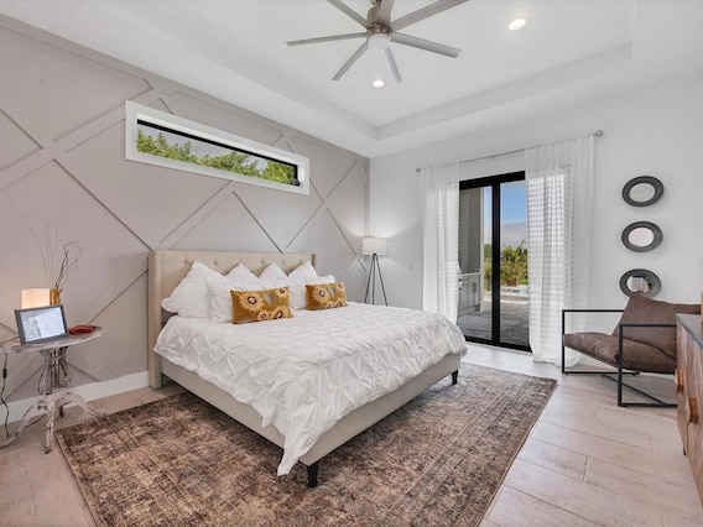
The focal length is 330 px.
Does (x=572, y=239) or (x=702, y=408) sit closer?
(x=702, y=408)

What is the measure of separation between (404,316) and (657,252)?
9.10 ft

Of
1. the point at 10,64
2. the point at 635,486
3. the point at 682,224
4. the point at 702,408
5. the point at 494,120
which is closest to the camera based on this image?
the point at 702,408

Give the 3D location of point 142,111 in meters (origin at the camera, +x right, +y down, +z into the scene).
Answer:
(-1.99, -1.45, 3.08)

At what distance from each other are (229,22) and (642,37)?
344 centimetres

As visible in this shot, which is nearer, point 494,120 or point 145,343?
point 145,343

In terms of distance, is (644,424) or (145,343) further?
(145,343)

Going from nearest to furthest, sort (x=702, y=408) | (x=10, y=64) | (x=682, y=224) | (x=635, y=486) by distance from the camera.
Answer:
1. (x=702, y=408)
2. (x=635, y=486)
3. (x=10, y=64)
4. (x=682, y=224)

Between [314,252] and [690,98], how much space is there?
4426 mm

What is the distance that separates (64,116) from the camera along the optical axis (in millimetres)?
2636

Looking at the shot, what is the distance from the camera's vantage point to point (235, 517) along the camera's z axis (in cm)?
153

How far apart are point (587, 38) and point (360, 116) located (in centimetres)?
259

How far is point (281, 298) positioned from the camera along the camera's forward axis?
322 centimetres

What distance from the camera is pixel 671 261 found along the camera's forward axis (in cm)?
337

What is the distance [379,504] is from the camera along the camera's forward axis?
1629 mm

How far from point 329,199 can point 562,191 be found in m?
3.05

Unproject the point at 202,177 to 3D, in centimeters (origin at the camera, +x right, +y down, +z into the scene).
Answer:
(-162, -93, 350)

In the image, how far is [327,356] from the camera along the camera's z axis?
6.18 ft

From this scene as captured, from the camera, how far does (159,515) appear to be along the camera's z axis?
1.53 meters

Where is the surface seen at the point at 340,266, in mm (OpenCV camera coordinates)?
(-174, 50, 5260)

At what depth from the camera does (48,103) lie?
2567 mm

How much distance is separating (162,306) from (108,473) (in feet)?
4.93

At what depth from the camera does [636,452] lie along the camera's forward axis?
2096 mm
